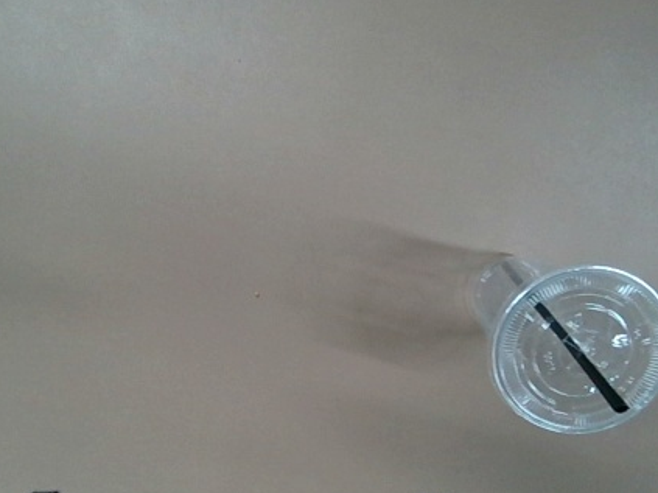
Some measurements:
depth reading for the surface at (605, 187) (inches):
18.5
depth reading for the surface at (425, 140) (inches):
18.2
depth reading for the surface at (419, 416) (inches):
19.5
depth reading for the surface at (571, 84) (inches):
18.0
depth reading for the surface at (442, 473) (inches):
19.8
depth reading for the surface at (229, 17) (inches):
17.6
the surface at (605, 187) to the surface at (419, 416) straight line (inches):
9.0
estimated 3D distance, the surface at (229, 17) to the surface at (425, 140) (inches):
6.7
